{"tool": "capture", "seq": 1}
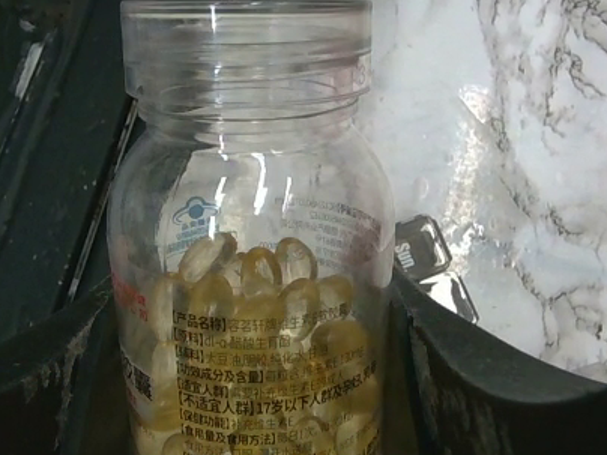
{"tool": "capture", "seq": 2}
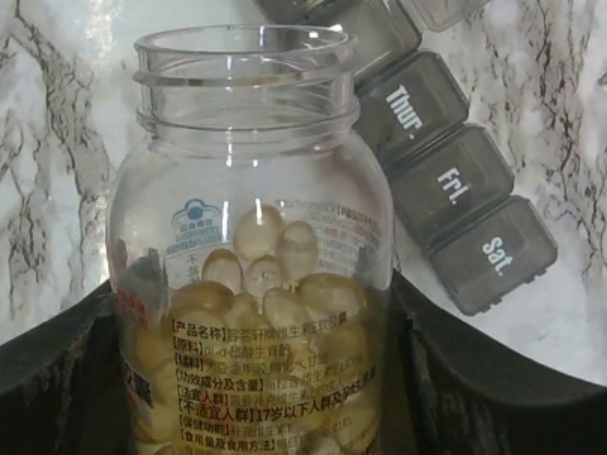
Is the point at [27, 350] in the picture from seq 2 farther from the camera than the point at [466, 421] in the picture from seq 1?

Yes

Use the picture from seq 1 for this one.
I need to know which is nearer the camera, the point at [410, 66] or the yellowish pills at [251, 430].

The yellowish pills at [251, 430]

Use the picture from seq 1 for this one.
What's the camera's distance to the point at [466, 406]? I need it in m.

0.068 metres

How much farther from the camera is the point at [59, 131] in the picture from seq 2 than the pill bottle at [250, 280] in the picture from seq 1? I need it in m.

0.116 metres

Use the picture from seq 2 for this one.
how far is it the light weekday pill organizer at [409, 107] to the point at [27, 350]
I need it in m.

0.138 metres

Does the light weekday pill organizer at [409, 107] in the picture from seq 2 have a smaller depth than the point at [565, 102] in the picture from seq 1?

Yes

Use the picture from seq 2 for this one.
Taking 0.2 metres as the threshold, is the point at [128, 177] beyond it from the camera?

No

